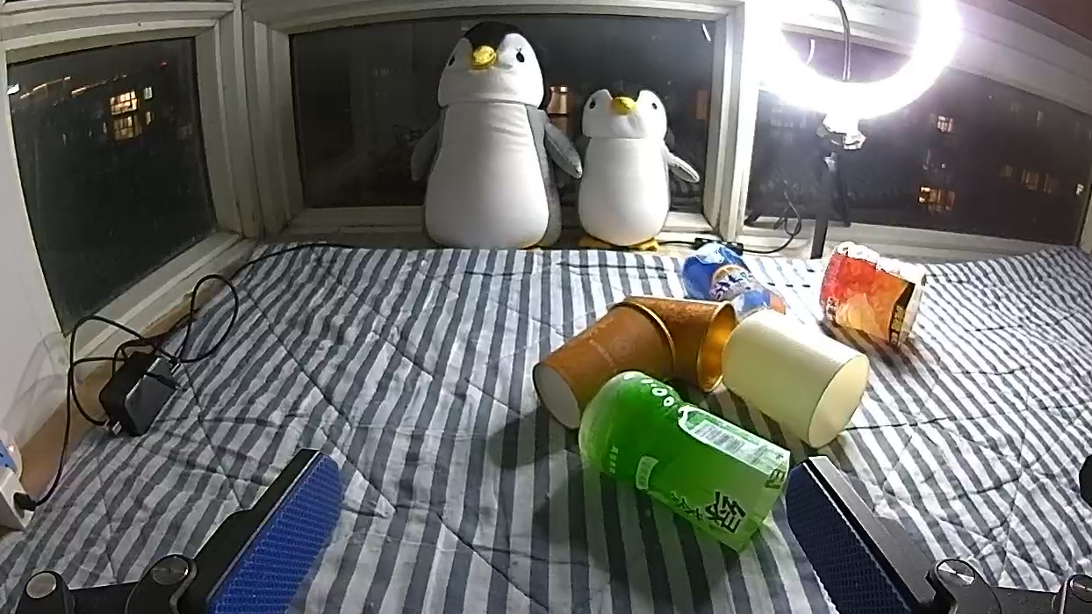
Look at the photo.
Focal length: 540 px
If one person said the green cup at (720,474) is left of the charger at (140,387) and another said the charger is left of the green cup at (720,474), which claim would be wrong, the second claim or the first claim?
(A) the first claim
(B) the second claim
(A) the first claim
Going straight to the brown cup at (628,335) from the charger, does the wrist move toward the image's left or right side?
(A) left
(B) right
(B) right
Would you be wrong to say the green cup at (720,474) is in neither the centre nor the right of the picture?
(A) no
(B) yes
(B) yes
